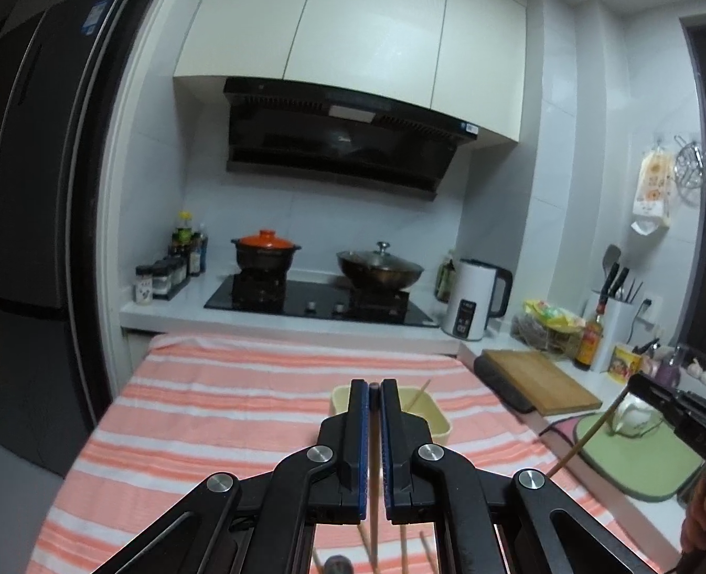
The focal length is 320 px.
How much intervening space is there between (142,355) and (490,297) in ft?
3.581

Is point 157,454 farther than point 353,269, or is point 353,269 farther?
point 353,269

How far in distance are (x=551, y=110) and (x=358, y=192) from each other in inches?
34.69

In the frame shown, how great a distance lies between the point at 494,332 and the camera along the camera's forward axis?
3.582ft

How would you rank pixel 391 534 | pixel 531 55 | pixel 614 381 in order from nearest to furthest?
1. pixel 391 534
2. pixel 614 381
3. pixel 531 55

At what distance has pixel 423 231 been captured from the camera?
1.468 metres

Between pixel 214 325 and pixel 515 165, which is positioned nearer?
pixel 214 325

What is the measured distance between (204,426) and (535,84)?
1.471 metres

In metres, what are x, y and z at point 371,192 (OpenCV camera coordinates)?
(0.076, -0.415, 1.385)

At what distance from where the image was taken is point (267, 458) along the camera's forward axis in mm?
455

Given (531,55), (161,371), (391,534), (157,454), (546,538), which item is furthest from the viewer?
(531,55)

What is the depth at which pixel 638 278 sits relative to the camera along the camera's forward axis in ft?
2.596

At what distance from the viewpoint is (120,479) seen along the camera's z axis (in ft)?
1.046

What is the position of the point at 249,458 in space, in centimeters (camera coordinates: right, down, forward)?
(-16.8, 26.9, 44.4)

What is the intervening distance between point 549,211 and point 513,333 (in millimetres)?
476

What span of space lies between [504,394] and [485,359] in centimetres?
13.6

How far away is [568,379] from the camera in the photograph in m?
0.702

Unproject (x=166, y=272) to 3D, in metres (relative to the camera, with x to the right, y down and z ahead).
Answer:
(-0.592, -0.053, 0.908)

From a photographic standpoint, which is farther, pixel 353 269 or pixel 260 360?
pixel 353 269

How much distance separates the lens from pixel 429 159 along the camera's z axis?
1.216 m

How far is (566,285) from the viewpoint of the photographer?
3.309 feet

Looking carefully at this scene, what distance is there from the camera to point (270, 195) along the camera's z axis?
4.306 ft

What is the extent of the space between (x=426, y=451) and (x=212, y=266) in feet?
4.657
